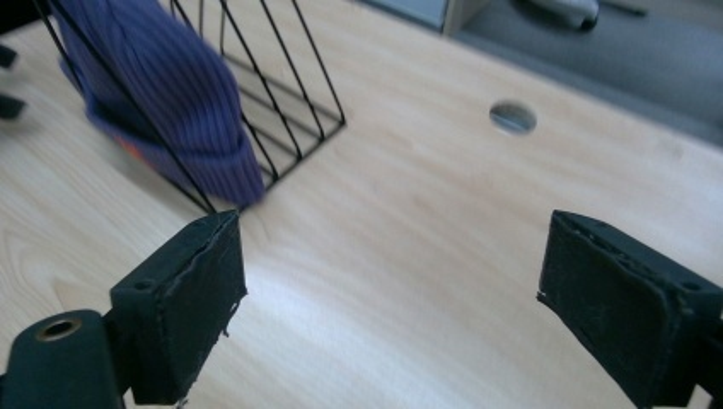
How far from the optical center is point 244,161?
0.896 ft

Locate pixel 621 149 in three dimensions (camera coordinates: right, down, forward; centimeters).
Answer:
(25.9, -5.5, 36.6)

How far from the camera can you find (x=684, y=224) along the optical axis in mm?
317

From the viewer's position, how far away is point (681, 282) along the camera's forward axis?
0.202ft

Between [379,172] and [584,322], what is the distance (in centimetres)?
26.8

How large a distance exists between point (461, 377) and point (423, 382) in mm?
25

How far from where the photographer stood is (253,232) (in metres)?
0.30

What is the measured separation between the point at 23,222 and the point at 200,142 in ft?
0.59

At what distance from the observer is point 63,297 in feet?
0.87

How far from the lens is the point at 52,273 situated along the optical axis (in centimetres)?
27.6

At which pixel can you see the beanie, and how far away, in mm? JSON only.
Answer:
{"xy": [174, 87], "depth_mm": 228}

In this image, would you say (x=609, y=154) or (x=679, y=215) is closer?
(x=679, y=215)

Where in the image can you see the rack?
(275,111)

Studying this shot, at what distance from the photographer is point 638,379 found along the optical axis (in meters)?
0.07

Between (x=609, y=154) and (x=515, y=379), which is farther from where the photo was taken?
(x=609, y=154)

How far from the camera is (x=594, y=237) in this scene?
0.254ft

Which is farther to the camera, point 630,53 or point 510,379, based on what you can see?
point 630,53

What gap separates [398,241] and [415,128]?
13.2cm

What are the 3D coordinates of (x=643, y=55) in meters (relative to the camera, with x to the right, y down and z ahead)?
(1.128, -0.594, 1.466)
